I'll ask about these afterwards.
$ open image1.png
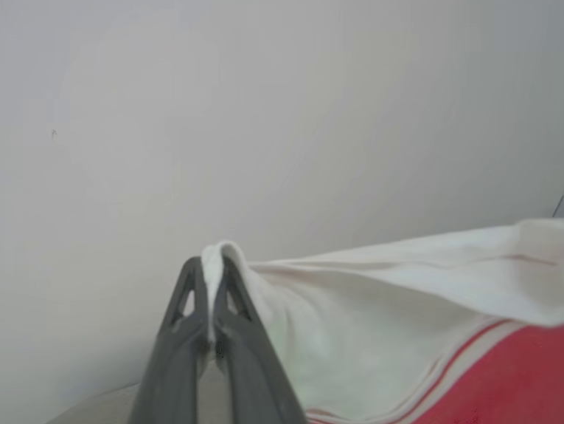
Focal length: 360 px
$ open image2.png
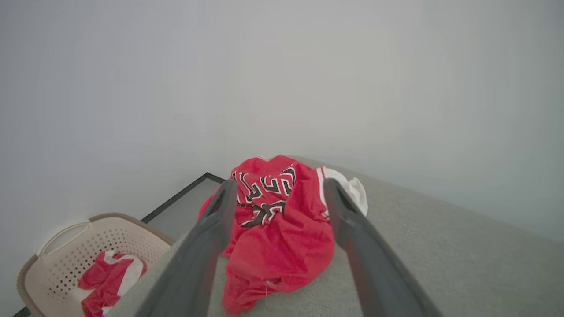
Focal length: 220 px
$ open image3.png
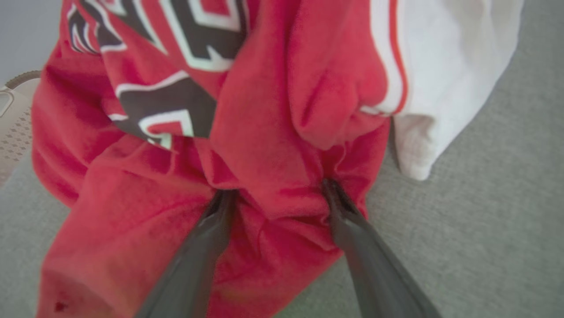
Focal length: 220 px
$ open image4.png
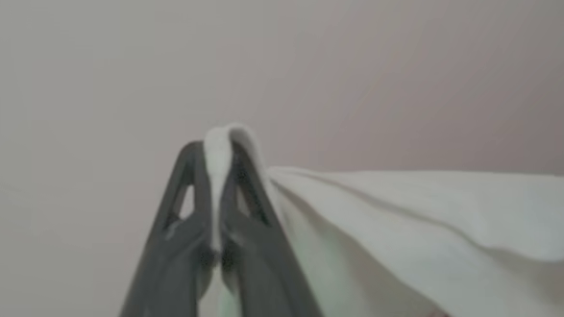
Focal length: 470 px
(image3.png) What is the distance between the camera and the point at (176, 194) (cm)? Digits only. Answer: 9.4
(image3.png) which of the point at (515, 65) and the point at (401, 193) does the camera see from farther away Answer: point at (515, 65)
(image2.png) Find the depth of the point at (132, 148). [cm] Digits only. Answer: 59.2
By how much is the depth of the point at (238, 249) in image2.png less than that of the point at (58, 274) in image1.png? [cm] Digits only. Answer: 19.3
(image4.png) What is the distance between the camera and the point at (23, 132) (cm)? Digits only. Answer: 29.4
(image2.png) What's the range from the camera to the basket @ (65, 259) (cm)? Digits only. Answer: 49.0
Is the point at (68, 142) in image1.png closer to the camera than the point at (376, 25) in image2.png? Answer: Yep
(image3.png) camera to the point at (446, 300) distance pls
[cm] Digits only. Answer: 8.8
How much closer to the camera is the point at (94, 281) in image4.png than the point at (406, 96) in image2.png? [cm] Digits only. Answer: 11.2
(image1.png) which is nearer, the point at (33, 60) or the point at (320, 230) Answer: point at (33, 60)
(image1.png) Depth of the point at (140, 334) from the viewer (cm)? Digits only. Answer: 55.9
